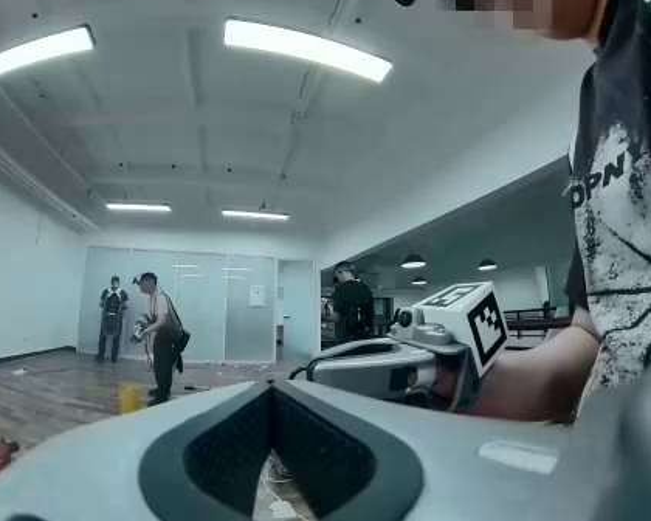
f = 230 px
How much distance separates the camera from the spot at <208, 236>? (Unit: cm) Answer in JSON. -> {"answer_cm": 473.7}
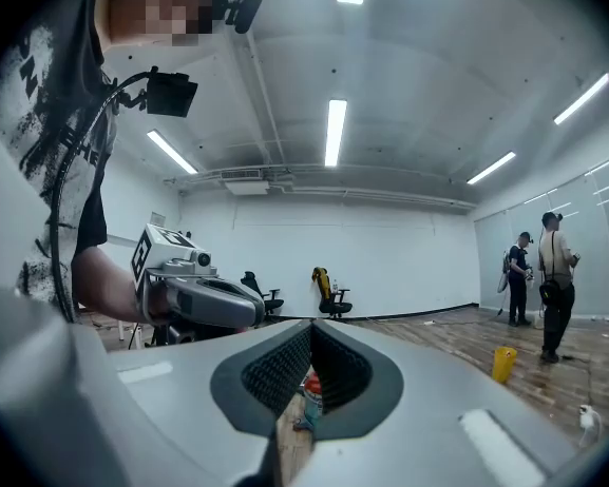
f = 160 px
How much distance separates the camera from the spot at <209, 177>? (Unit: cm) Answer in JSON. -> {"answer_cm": 333.2}
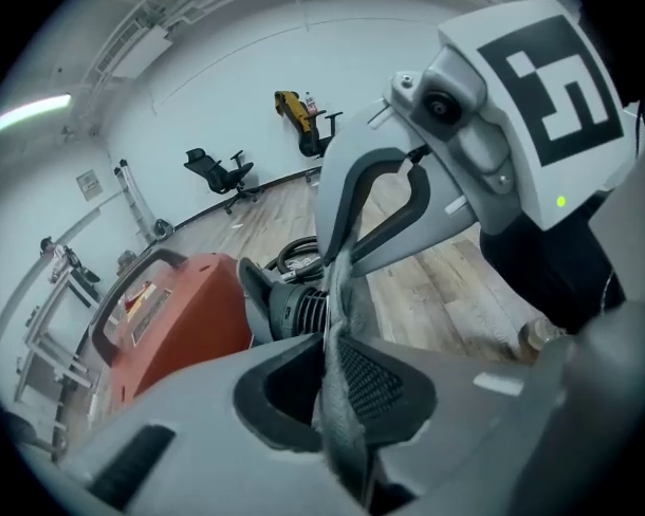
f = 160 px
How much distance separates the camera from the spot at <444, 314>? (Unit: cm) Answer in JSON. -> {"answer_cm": 40.7}
